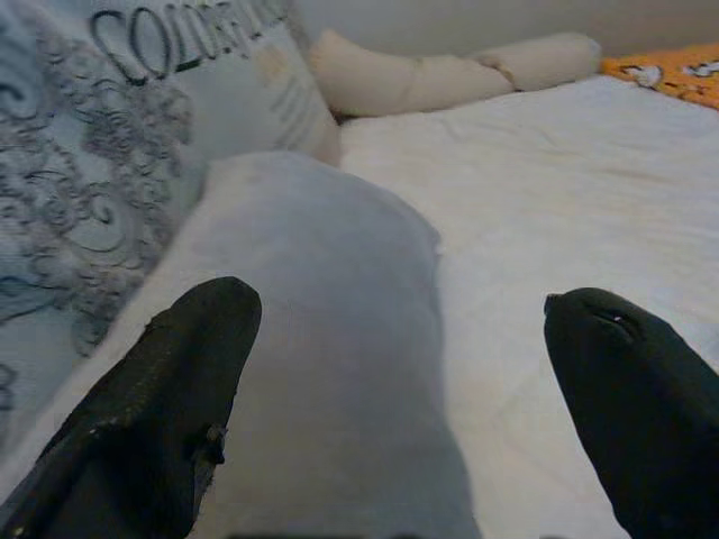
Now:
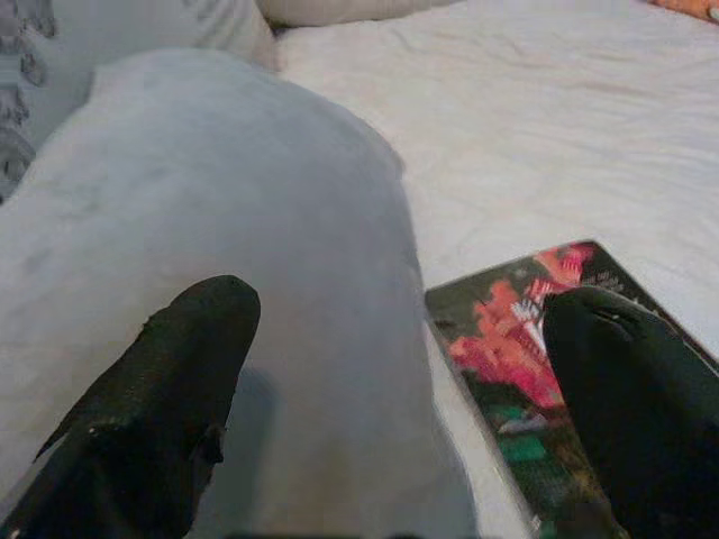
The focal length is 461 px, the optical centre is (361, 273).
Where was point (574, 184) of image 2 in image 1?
[591, 257]
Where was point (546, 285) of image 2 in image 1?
hidden
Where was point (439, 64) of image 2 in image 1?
[479, 151]
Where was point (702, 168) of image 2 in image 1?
[708, 246]
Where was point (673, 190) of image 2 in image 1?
[679, 263]
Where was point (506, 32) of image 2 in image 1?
[540, 123]
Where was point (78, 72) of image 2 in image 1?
[200, 166]
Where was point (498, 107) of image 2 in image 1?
[529, 189]
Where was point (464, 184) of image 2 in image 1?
[494, 254]
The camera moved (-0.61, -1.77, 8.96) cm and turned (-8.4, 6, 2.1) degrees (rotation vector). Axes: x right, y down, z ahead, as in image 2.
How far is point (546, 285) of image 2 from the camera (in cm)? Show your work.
Same point in image 1: hidden, so can't triangulate
Estimated depth ≈ 34.6 cm
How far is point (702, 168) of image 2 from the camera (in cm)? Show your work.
Same point in image 1: (708, 246)
Lens distortion: small
With the camera's turn undone = (708, 246) rotated by (8.4, -6, -2.1) degrees = (641, 170)
Parallax in x = 641 - 702 = -61 px
Pixels from centre = 641 - 361 = 280 px
Depth = (focal length * move right - pixels from centre * move ahead) / parallax = (461 * (-0.61) - 280 * 8.96) / (-61) = (-281.21 - 2508.8) / (-61) = -2790.01 / (-61) = 45.7 cm
